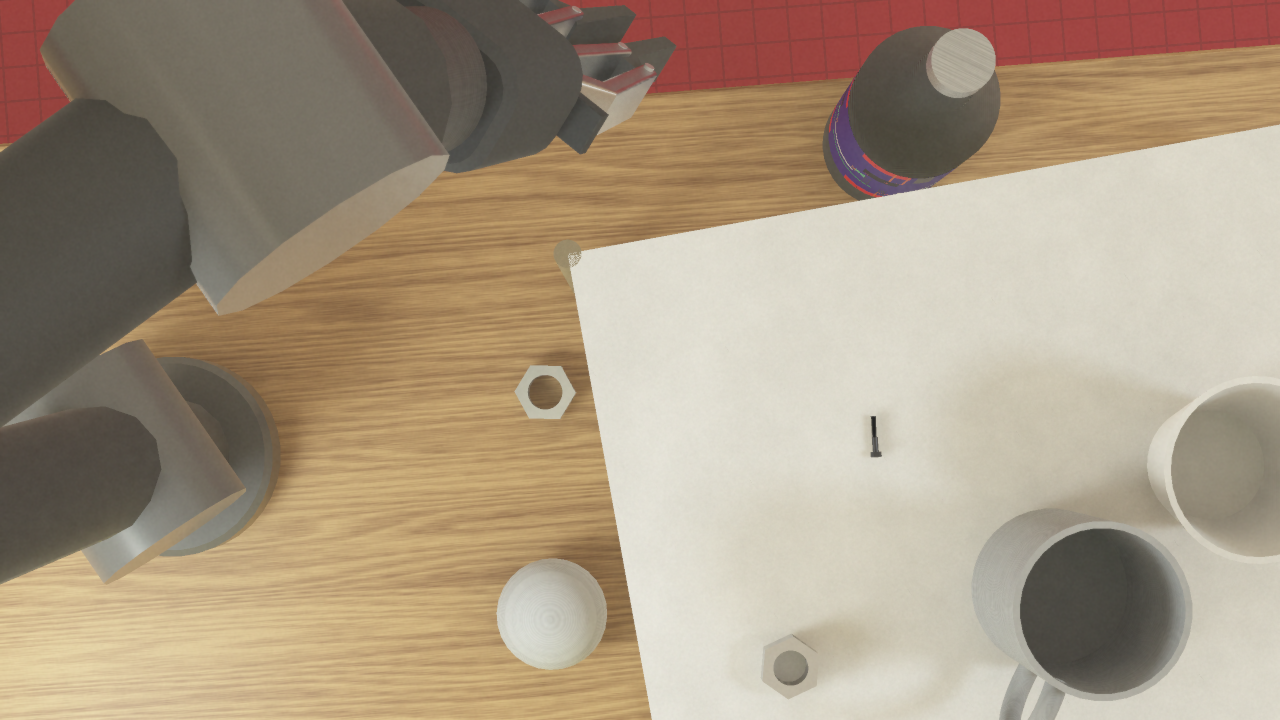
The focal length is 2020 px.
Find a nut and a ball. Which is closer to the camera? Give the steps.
Nut: at (799, 683), depth ≈ 94.9 cm
Ball: at (552, 614), depth ≈ 116.6 cm
Comparison: 94.9 < 116.6
Closer to the camera: nut
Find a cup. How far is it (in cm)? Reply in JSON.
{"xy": [1224, 469], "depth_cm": 96.2}
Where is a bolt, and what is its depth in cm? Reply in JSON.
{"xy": [874, 439], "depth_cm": 96.2}
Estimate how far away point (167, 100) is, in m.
0.612
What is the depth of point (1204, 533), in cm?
91.5
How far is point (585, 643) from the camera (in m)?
1.178
